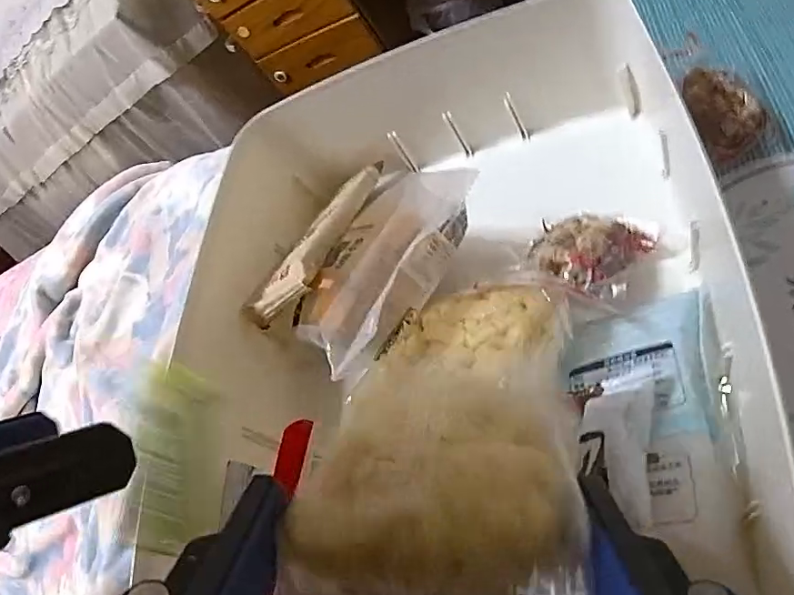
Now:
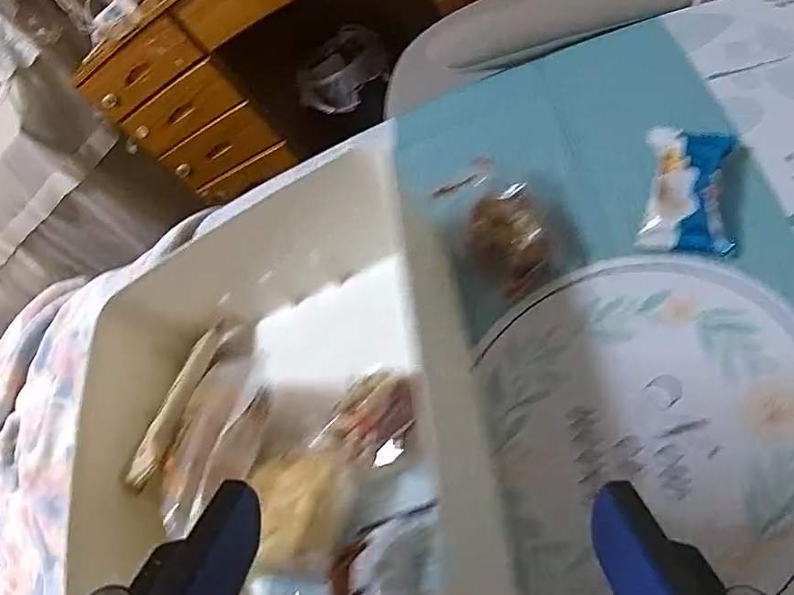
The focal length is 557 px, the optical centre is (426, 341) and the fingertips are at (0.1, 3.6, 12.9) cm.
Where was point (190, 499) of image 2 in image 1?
[353, 329]
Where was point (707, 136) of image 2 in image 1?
out of view
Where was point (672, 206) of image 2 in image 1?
out of view
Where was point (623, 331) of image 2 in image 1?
out of view
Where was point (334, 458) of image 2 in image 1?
[549, 290]
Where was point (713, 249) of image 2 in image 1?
out of view
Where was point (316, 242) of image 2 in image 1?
[511, 86]
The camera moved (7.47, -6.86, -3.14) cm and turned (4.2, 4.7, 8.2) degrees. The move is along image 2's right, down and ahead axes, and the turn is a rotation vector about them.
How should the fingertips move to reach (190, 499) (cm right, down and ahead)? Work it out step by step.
Match in image 1: (353, 329)
Lens distortion: too large to triangulate
Estimated depth ≈ 25.7 cm
Right of the camera ≈ -12.0 cm
Down from the camera ≈ 8.0 cm
From the fingertips = (right, down, depth) - fingertips = (-12.0, 8.0, 25.7) - (0.1, 3.6, 12.9) = (-12.1, 4.4, 12.8) cm
Would the fingertips close on that exact spot? no
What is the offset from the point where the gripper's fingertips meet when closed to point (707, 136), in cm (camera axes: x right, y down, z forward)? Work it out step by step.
Match in image 1: out of view, so can't triangulate
Estimated depth ≈ 27.4 cm
Right of the camera ≈ 16.0 cm
Down from the camera ≈ -11.7 cm
From the fingertips = (right, down, depth) - fingertips = (16.0, -11.7, 27.4) - (0.1, 3.6, 12.9) = (15.9, -15.3, 14.5) cm
Would the fingertips close on that exact spot? no
